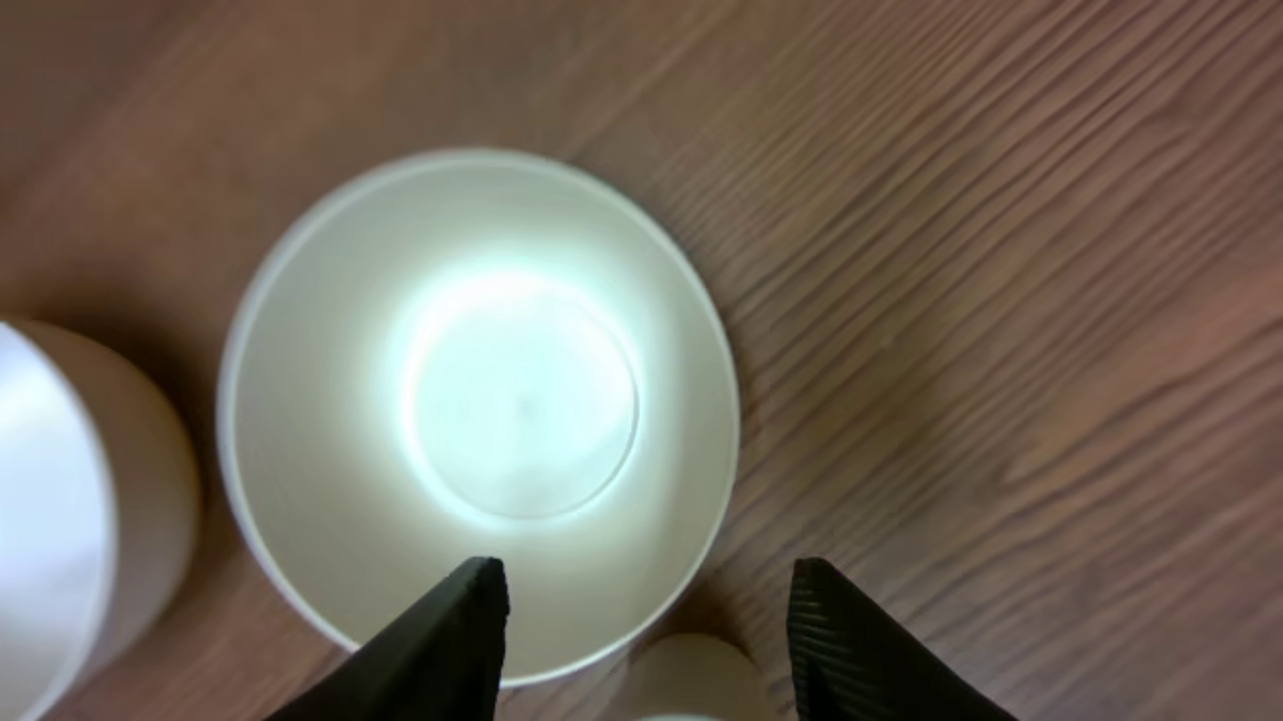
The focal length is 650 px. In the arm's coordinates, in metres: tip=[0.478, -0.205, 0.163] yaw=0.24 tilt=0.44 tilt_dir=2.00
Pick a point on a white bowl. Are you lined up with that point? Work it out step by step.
White bowl: pixel (478, 401)
Where the gripper would land: (673, 455)
Error right in the picture ~ -0.080 m
Error up in the picture ~ 0.019 m
Picture right, in the arm's axes = (cos(yaw), sin(yaw)) = (cos(0.24), sin(0.24)) = (0.971, 0.238)
Picture up, in the arm's axes = (-sin(yaw), cos(yaw)) = (-0.238, 0.971)
Move = error right * picture right + error up * picture up = -0.080 * (0.971, 0.238) + 0.019 * (-0.238, 0.971) = (-0.082, -0.001) m
Goal = tip + move = (0.478, -0.205) + (-0.082, -0.001) = (0.396, -0.206) m
Distance to move = sqrt((-0.082)**2 + (-0.001)**2) = 0.082 m
Lined up (within 0.02 m)? 0.082 >= 0.02, so no
